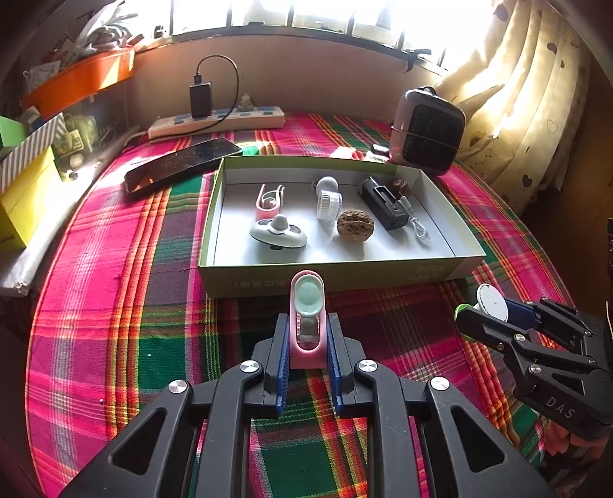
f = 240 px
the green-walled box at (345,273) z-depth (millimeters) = 152
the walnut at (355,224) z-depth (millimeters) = 190
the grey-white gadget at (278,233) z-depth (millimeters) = 171
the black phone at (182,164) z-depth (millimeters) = 250
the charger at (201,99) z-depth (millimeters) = 315
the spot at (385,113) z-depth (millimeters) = 514
